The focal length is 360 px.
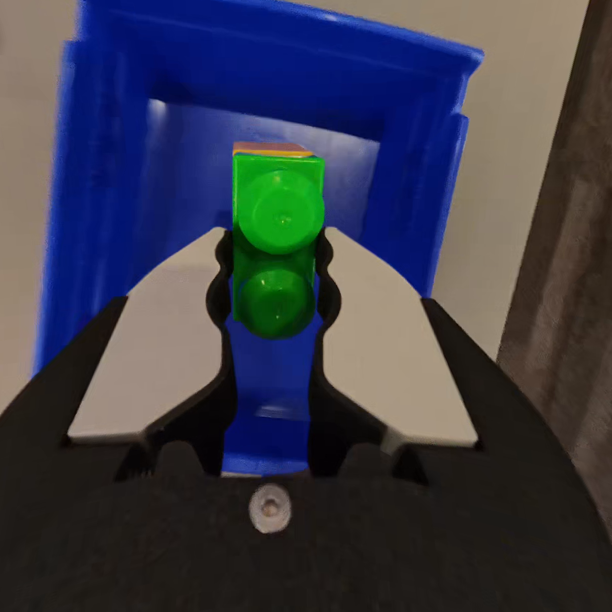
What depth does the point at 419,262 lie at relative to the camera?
21.7 centimetres

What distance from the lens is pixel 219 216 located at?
10.90 inches

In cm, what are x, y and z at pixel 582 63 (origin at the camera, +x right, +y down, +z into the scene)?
(76.2, -68.8, 98.8)

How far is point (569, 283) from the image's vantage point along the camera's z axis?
1.154m

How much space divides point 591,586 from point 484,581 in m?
0.016

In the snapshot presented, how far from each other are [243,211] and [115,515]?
0.262 ft

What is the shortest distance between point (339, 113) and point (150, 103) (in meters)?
0.146

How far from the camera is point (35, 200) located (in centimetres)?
25.2

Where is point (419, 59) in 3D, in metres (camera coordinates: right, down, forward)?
(0.062, -0.140, 0.189)

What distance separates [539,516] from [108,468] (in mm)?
65

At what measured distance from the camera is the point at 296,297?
0.116 meters

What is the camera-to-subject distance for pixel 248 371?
31.6cm

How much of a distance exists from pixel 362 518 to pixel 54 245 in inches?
7.53

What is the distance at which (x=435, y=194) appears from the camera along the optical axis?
20.5cm

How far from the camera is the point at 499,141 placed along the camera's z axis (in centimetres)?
29.6

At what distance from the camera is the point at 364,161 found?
284mm

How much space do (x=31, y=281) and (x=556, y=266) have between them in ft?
4.247

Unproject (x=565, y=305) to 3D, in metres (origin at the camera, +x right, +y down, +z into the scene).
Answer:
(0.774, -0.022, 1.171)
